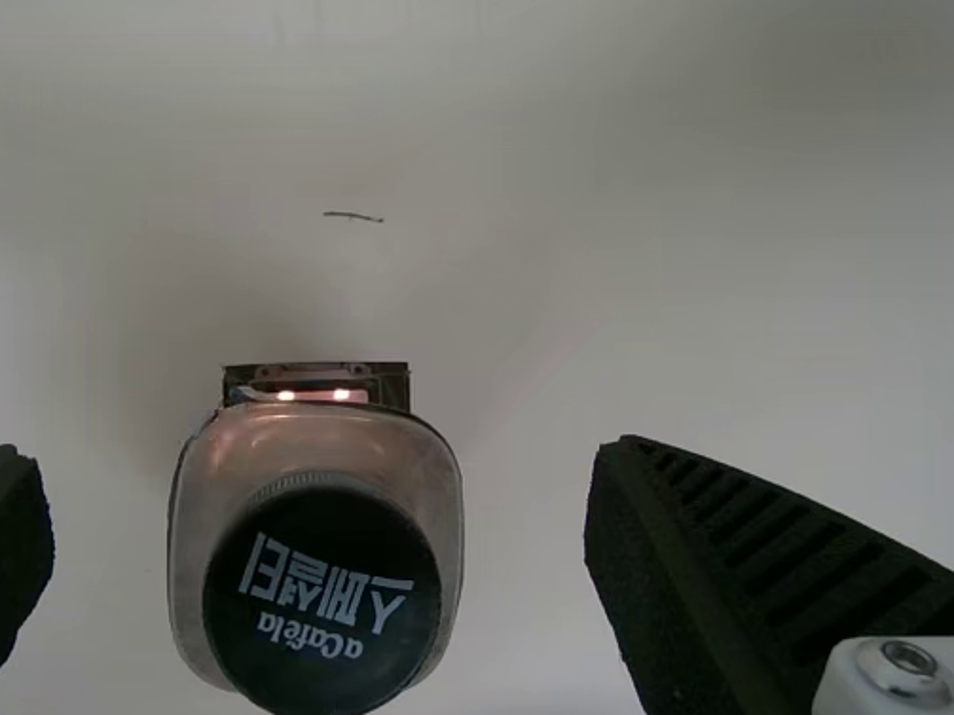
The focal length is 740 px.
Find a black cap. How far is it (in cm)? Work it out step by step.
Pixel: (321, 581)
Endpoints: (206, 578), (436, 627)
Size in the image = sqrt((436 - 206)^2 + (627 - 578)^2) = 235 px
True size: about 3.6 cm
Depth = focal length * true size / size in the image = 740 * 3.6 / 235 = 11.3 cm
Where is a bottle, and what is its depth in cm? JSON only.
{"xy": [317, 495], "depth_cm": 11.1}
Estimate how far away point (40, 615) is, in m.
0.271
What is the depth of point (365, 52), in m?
0.282
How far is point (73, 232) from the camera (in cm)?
27.2
